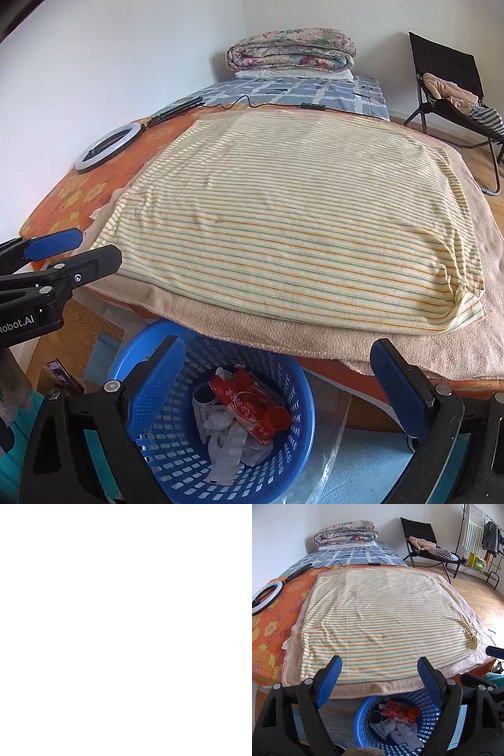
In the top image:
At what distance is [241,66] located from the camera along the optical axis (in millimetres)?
1100

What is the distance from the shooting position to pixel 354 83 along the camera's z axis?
0.979 metres

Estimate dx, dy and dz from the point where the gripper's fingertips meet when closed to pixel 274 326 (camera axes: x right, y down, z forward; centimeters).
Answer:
(0.5, 1.9, 7.3)

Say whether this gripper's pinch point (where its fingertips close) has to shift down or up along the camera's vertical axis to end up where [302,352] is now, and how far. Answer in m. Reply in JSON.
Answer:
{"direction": "down", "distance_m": 0.036}

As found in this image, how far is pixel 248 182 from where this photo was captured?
0.327 metres

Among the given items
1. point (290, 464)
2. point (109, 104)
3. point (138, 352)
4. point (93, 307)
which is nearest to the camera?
point (290, 464)

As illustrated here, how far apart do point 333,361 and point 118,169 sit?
0.579 metres

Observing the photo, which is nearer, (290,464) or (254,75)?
(290,464)

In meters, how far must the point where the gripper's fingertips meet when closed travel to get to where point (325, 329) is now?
0.081

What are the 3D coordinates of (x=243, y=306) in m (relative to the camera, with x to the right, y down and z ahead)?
(-0.009, 0.049, 0.211)

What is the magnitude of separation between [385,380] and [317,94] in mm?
967

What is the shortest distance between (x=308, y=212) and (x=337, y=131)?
0.263m

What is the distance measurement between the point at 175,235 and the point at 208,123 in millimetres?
379

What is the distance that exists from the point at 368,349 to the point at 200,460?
342 mm

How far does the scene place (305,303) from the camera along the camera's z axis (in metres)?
0.204

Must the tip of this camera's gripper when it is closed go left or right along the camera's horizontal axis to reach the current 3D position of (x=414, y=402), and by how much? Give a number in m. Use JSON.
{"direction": "right", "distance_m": 0.042}

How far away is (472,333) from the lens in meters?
0.156

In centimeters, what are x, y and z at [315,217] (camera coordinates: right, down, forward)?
(7.2, -3.9, 26.5)

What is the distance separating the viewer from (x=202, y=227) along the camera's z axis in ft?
0.927

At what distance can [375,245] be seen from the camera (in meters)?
0.229

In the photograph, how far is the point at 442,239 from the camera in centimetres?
22.4

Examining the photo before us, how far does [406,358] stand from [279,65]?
57.79 inches

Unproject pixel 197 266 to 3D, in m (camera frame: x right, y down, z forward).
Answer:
(-0.057, 0.015, 0.248)

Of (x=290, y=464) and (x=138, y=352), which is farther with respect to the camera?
(x=138, y=352)

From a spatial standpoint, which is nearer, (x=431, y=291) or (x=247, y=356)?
(x=431, y=291)

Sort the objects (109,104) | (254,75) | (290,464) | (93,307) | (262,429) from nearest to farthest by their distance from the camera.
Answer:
(290,464), (262,429), (93,307), (109,104), (254,75)

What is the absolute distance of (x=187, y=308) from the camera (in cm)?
22.0
